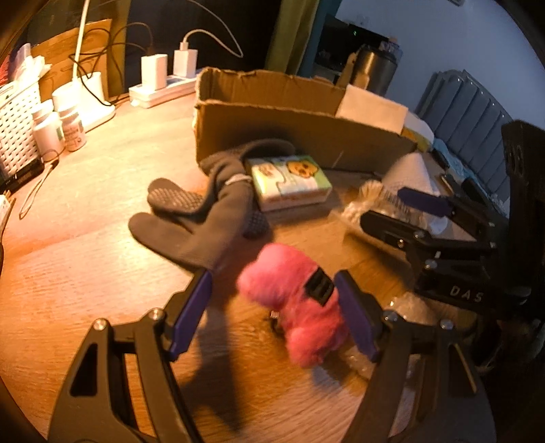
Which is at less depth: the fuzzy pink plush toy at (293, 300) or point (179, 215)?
fuzzy pink plush toy at (293, 300)
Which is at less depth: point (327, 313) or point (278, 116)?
point (327, 313)
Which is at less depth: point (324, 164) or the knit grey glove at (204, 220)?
knit grey glove at (204, 220)
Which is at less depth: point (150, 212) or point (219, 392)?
point (219, 392)
